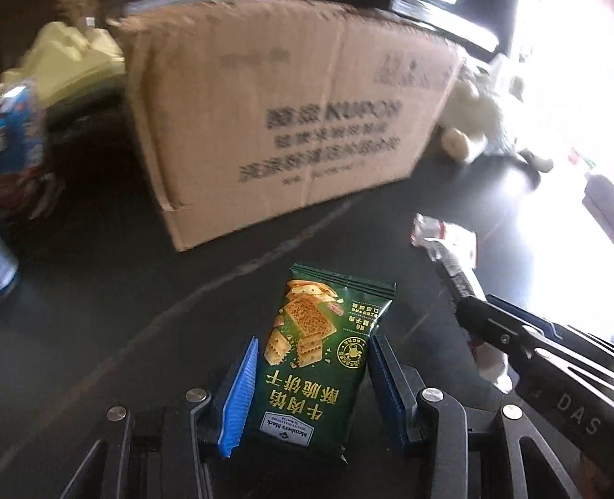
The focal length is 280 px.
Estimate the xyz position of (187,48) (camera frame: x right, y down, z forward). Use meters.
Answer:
(-0.049, -0.084, 0.086)

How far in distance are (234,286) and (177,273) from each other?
0.138 ft

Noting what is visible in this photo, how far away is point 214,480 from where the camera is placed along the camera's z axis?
0.102m

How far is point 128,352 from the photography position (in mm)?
138

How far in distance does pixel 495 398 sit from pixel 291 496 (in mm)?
149

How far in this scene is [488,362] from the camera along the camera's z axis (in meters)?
0.118

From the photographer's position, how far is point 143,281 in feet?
0.554

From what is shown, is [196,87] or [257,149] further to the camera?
[257,149]

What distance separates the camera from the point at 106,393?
0.119 meters

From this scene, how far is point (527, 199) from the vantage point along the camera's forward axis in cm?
31.1

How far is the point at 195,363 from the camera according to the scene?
0.142 meters

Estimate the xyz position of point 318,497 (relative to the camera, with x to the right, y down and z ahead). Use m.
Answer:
(0.005, 0.129, 0.103)

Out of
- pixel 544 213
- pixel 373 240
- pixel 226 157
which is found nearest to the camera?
pixel 226 157

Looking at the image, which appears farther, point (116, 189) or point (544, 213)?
point (544, 213)

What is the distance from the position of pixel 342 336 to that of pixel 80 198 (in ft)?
0.902

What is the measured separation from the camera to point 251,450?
0.117 m

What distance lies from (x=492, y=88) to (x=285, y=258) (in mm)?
427

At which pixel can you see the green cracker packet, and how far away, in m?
[321,353], 0.110 m
